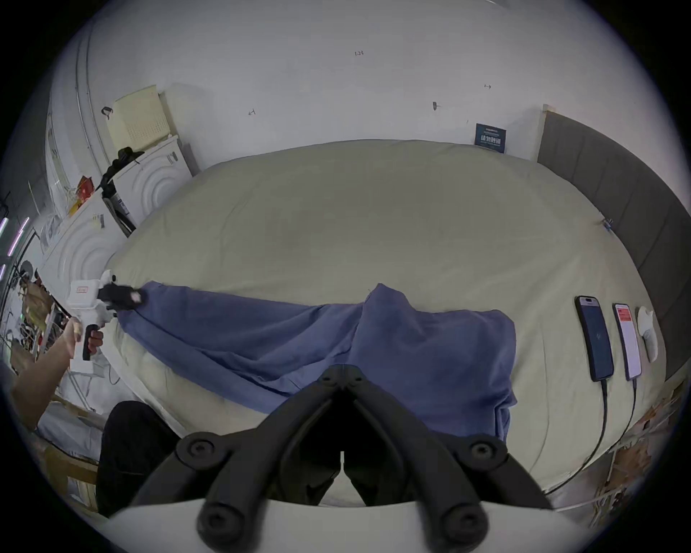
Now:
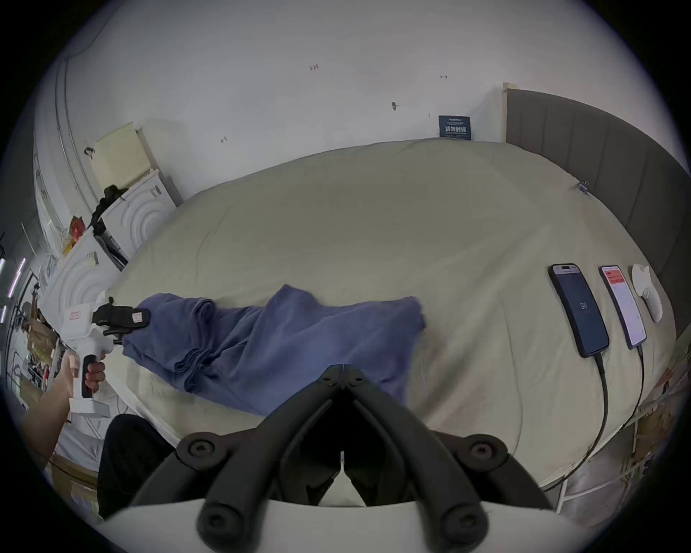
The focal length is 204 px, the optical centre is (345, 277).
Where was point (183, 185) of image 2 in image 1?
[202, 154]
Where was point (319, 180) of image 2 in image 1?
[359, 169]
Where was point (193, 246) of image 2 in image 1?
[216, 221]
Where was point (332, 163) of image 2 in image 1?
[370, 154]
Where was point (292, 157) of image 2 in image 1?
[321, 141]
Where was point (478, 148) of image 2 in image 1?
[513, 164]
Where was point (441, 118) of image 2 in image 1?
[478, 126]
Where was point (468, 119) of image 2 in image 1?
[504, 132]
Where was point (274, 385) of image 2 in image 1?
hidden
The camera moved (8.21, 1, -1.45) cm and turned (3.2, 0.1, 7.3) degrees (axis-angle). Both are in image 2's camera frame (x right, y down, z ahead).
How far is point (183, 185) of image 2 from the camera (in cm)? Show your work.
In image 1: (202, 154)
Lens distortion: too large to triangulate
Estimated depth ≈ 112.5 cm
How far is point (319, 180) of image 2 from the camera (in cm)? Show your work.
In image 1: (359, 169)
Lens distortion: too large to triangulate
Estimated depth ≈ 57.8 cm
